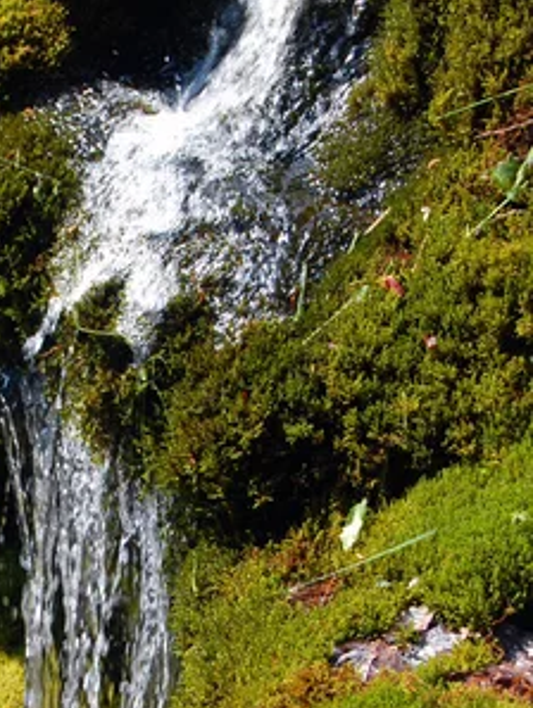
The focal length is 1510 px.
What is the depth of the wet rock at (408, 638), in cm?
363.3
